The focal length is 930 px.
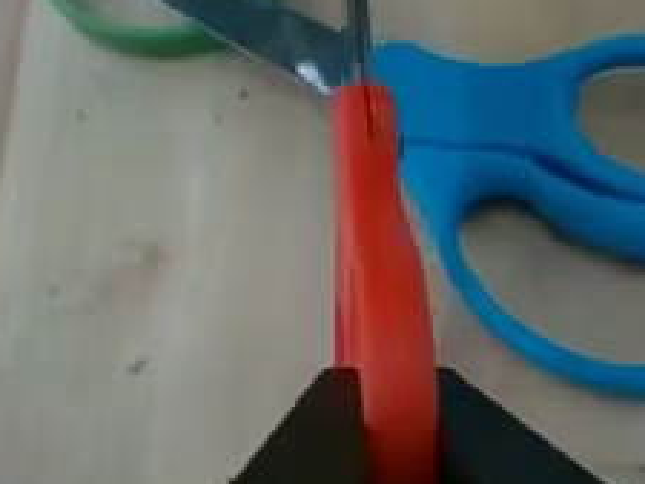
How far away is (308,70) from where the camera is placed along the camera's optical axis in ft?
0.535

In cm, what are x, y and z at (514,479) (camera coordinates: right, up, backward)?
(1.6, -1.9, -7.6)

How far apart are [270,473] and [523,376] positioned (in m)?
0.076

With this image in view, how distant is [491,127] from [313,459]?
0.274 ft

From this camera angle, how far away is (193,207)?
6.58 inches

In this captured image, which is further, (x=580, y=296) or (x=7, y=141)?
(x=7, y=141)

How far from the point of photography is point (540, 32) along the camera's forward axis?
0.162 meters

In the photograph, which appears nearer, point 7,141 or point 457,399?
point 457,399

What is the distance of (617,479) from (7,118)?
13.1 cm

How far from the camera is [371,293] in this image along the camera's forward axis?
3.95 inches

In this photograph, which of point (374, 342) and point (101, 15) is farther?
point (101, 15)

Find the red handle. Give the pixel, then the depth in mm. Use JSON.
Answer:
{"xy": [374, 408], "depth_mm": 90}

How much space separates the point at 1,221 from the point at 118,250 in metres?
0.026

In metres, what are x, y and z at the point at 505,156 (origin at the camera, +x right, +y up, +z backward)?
(0.029, 0.014, -0.148)

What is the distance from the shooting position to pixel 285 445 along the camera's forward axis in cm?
8.3

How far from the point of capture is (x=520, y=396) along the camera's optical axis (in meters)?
0.143

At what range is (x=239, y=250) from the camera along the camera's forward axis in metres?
0.162

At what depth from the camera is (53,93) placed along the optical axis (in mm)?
183
